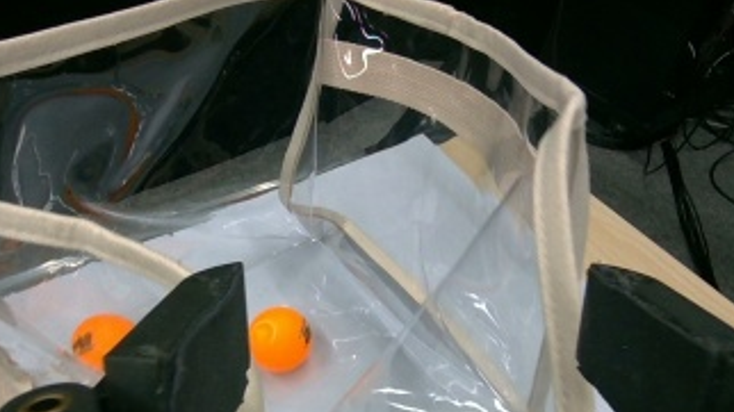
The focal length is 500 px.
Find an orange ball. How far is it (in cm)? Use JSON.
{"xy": [281, 338], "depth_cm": 29.5}
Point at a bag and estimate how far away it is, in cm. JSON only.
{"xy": [329, 139], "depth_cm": 32.7}
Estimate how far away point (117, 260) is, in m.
0.147
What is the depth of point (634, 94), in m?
1.397
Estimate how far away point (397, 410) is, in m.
0.301
